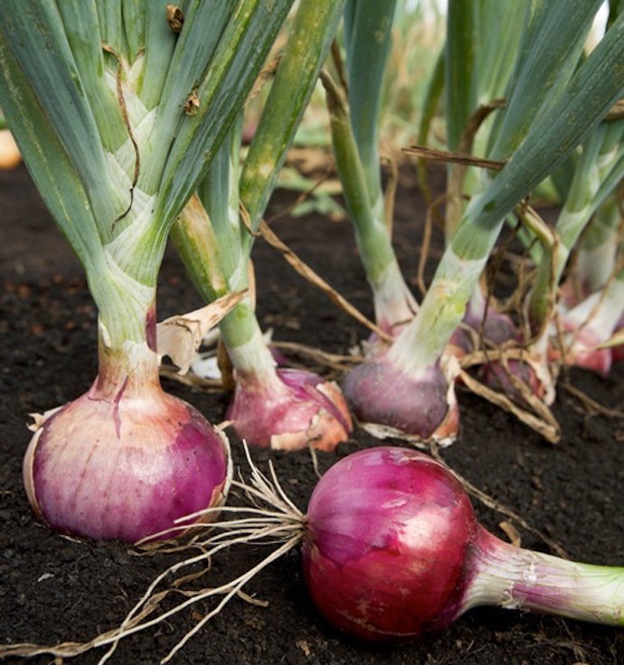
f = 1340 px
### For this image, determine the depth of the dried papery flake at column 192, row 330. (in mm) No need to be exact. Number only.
540

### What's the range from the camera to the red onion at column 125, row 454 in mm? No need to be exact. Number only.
521

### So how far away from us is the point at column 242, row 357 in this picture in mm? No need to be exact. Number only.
612

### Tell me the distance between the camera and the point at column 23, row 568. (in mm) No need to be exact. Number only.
520

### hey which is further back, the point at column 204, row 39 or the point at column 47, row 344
point at column 47, row 344

